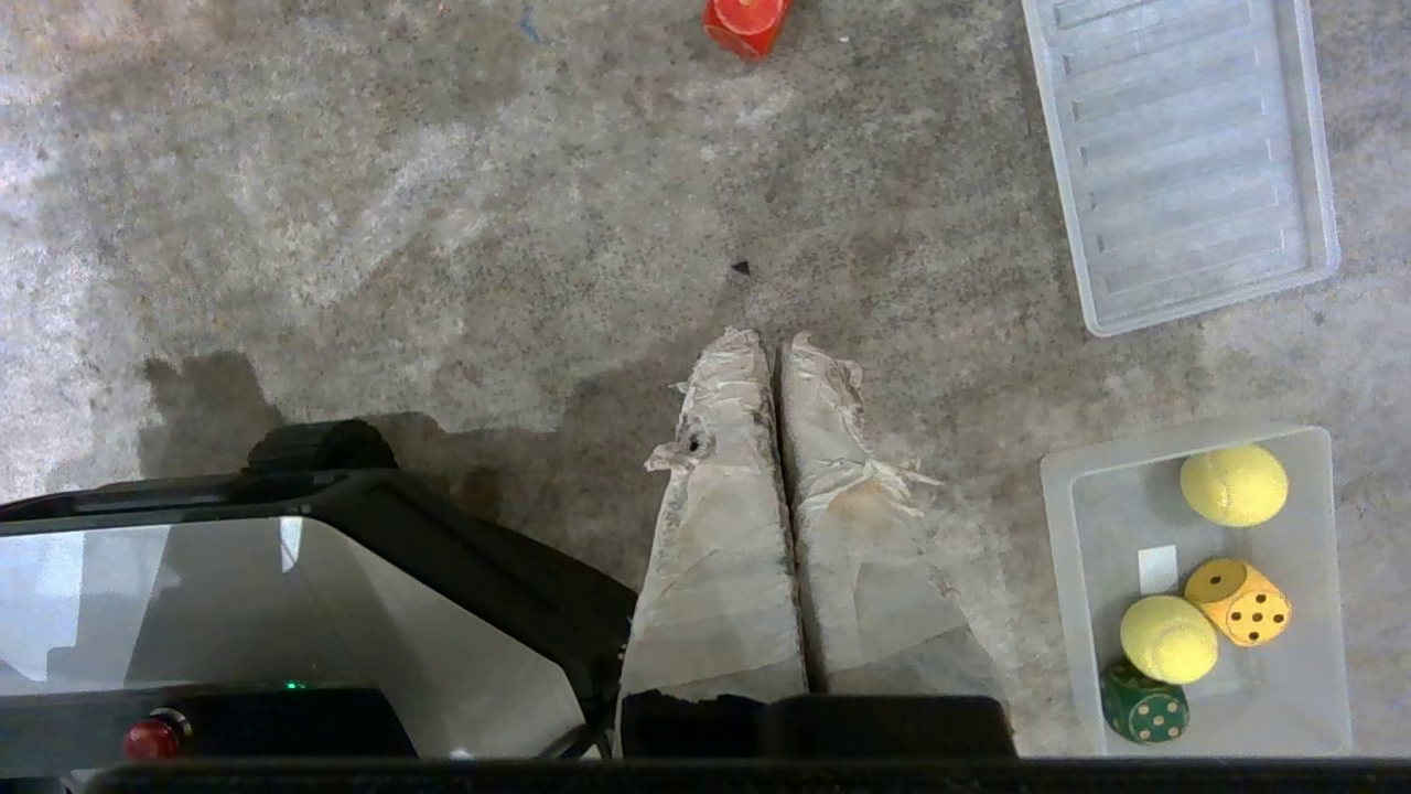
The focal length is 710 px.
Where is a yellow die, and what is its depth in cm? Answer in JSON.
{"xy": [1231, 591], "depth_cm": 53.2}
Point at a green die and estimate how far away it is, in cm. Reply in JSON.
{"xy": [1143, 704], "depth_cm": 55.0}
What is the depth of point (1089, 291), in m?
0.53
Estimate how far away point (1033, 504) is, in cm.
57.4
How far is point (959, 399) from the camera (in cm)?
56.1
